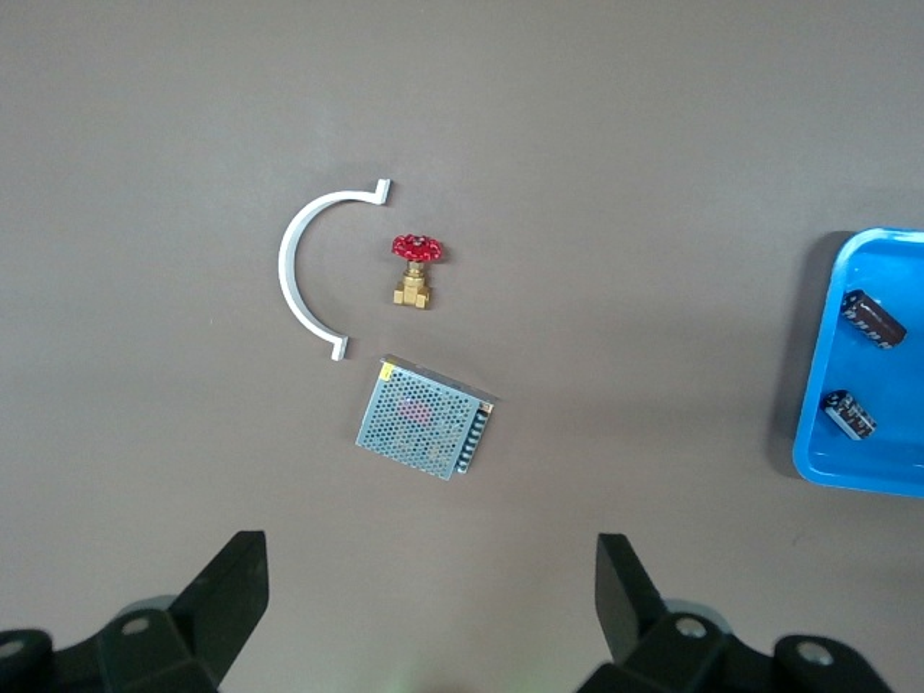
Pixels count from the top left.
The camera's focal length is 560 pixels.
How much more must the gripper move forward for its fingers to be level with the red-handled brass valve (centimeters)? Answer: Around 41.0 centimetres forward.
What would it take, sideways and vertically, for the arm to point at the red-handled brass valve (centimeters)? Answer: Just 3.8 centimetres left and 13.0 centimetres up.
